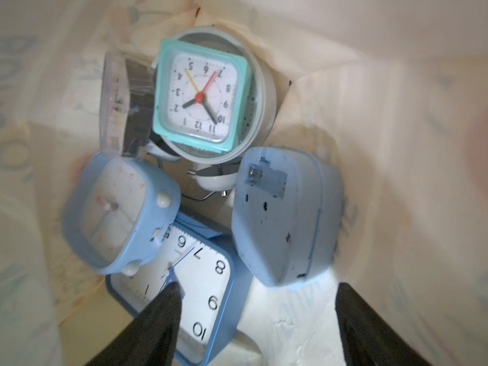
Hey, is the hand aimed at the blue-framed square clock at pixel (203, 83) to within about 4 cm?
a) Yes b) No
b) No

How far forward until the jaws are level with the blue-framed square clock at pixel (203, 83)?
a) 9.5 cm b) 20.2 cm
a) 9.5 cm

